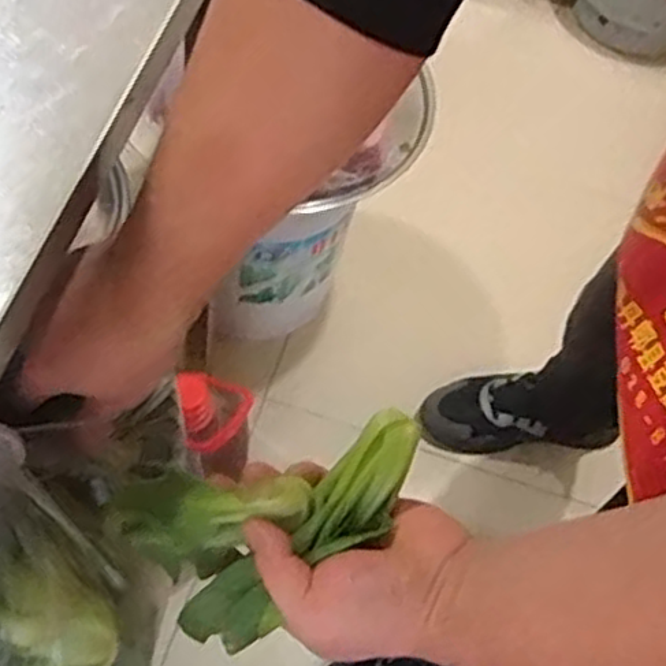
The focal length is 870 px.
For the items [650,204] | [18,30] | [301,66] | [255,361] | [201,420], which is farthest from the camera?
[255,361]

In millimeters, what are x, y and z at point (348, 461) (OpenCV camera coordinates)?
(8, 69, 460)

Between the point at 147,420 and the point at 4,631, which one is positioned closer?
the point at 4,631

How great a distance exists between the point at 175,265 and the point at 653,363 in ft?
1.105

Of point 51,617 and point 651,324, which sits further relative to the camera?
point 651,324

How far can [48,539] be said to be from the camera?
1.553 ft

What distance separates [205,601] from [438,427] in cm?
87.2

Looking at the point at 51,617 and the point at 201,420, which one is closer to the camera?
the point at 51,617

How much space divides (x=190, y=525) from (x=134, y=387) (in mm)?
103

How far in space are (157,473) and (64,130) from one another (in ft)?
0.873

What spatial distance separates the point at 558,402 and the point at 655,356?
632mm

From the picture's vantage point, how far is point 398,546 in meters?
0.443

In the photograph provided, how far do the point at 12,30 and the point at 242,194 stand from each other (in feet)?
0.505

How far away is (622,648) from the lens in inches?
13.66

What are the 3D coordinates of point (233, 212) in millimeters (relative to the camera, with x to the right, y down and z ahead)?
(-52, -61, 449)

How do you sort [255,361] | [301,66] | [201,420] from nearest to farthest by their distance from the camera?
[301,66]
[201,420]
[255,361]

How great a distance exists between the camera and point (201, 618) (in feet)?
1.484

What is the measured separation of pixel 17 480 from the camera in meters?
0.480

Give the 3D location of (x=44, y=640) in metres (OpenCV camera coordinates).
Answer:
(-0.158, 0.168, 0.449)

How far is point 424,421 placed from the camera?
130.4cm

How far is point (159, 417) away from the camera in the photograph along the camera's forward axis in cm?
60.0

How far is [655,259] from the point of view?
0.599 meters

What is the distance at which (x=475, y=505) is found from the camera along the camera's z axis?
1.310 m
